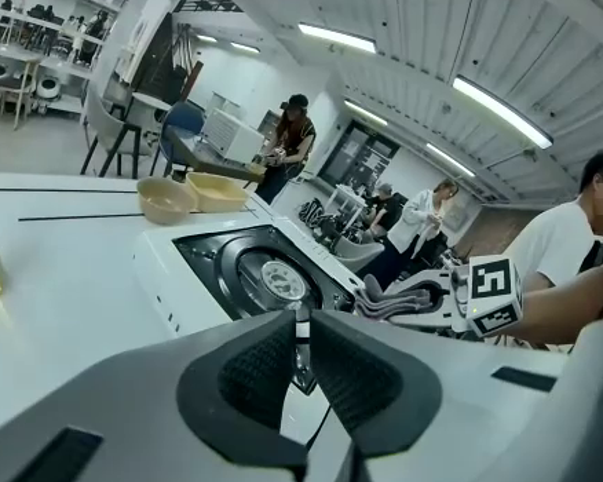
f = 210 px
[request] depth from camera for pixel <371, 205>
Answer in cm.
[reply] 368.3 cm
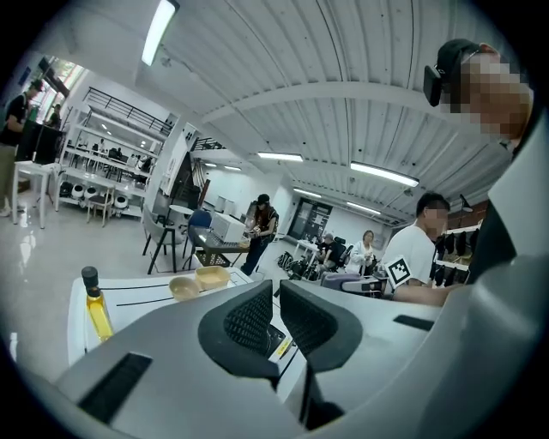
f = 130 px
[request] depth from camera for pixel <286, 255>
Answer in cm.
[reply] 328.4 cm
